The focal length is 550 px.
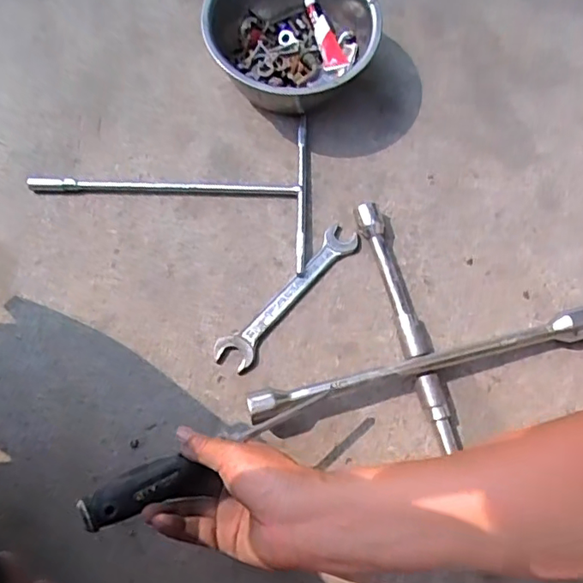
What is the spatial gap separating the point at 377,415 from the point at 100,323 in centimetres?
28.0

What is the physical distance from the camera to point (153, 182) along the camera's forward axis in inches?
22.68

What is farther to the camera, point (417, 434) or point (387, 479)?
point (417, 434)

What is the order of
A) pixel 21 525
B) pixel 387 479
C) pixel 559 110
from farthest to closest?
pixel 559 110 > pixel 21 525 > pixel 387 479

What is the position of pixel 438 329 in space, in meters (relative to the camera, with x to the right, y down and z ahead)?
(0.147, 0.038, 0.551)

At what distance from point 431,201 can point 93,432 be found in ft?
1.35

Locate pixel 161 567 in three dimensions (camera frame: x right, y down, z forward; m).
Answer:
(-0.112, 0.238, 0.475)

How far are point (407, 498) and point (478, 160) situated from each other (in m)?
0.40

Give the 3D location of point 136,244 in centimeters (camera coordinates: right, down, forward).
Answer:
(-15.7, -4.7, 55.9)

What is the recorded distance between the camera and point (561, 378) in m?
0.54

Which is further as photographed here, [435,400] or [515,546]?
[435,400]

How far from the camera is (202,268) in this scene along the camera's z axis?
55.7 centimetres

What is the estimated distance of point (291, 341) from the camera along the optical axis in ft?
1.76

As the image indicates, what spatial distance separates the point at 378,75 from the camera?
2.037 feet

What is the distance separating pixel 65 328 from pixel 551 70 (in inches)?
23.92

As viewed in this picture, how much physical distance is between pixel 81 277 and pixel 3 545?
0.25 m

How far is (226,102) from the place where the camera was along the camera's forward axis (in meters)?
0.60

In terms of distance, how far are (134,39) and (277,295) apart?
33.3 cm

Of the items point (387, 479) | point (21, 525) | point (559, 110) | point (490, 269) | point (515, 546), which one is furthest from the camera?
point (559, 110)

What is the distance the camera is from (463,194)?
593 mm

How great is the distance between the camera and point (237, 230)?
56.9 cm

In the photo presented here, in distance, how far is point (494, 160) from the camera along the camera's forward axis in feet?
1.97

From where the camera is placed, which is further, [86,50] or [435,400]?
[86,50]
